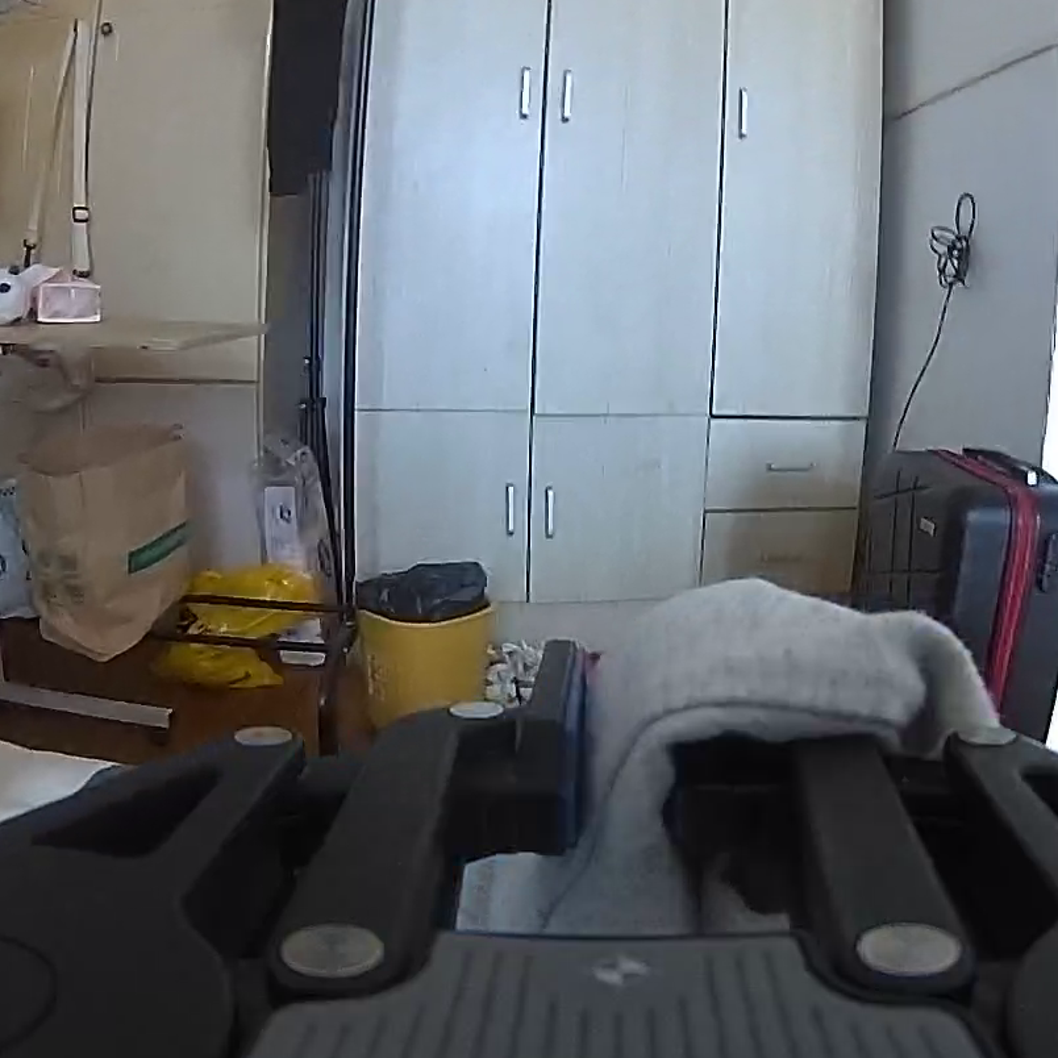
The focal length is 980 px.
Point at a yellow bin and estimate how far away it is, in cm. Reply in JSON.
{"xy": [420, 666], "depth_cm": 151.0}
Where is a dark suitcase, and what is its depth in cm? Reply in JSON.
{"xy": [969, 541], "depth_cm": 117.4}
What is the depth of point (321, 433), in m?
1.782
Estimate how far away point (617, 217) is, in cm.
182.1
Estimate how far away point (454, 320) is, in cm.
178.8
